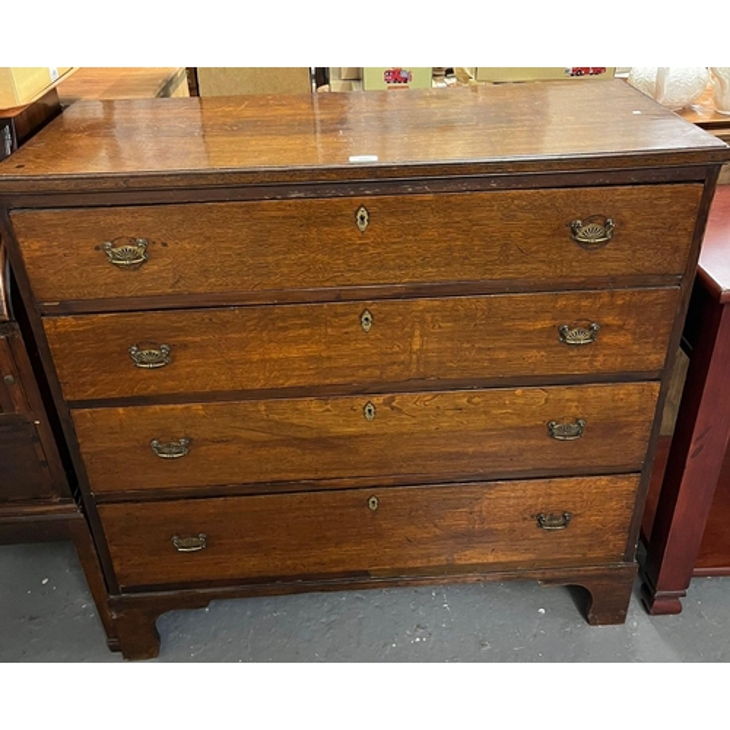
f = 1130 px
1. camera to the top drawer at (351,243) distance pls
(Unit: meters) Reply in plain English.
The camera is 1.7m from the top drawer at (351,243).
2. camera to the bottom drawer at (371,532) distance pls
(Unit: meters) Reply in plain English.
The camera is 2.0m from the bottom drawer at (371,532).
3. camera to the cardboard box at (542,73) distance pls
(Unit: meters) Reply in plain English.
The camera is 2.2m from the cardboard box at (542,73).
